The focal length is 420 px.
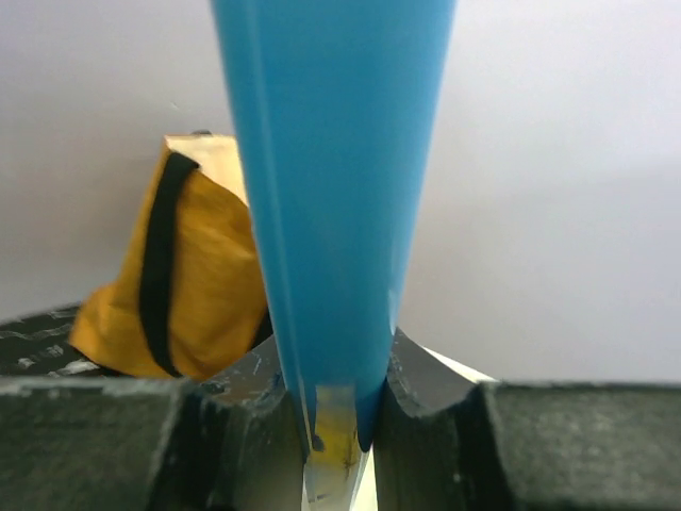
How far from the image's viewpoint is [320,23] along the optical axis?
43 millimetres

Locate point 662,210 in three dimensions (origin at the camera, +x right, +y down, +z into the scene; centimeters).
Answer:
(39.4, -6.2, 51.1)

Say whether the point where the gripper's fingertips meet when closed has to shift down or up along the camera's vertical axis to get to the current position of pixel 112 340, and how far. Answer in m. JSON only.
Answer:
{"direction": "down", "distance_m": 0.069}

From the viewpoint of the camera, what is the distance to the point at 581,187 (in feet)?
1.800

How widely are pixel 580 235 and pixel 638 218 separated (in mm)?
69

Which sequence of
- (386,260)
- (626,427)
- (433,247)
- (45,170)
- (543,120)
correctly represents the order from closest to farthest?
(626,427) → (386,260) → (45,170) → (543,120) → (433,247)

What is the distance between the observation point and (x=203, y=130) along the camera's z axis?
2.128ft

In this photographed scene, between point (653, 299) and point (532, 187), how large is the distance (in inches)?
8.29

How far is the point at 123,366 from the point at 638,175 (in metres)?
0.663

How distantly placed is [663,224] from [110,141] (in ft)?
2.329

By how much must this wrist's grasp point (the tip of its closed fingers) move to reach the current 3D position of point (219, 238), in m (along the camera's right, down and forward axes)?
(-0.113, -0.039, 0.233)

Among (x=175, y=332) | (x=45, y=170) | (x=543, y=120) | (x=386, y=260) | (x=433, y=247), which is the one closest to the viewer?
(x=386, y=260)

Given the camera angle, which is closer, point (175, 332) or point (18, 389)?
point (18, 389)

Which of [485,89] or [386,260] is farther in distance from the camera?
[485,89]

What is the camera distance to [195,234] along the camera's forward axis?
15.17 inches

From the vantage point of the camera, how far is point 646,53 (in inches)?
19.02

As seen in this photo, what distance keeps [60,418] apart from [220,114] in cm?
69.5

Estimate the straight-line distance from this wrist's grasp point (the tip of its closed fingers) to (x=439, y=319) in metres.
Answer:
0.564

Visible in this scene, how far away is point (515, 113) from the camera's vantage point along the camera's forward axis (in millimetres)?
564

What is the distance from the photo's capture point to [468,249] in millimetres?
638

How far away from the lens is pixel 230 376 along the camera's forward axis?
0.272 ft

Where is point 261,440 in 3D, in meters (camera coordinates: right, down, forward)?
(-0.012, 0.027, 0.062)

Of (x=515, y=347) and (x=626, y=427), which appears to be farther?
(x=515, y=347)

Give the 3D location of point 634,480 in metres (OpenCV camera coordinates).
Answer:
(0.021, 0.016, 0.030)

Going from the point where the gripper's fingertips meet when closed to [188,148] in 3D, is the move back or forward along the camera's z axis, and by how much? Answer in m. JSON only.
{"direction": "forward", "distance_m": 0.352}

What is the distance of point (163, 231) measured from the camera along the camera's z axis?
1.272ft

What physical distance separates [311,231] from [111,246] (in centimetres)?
65.6
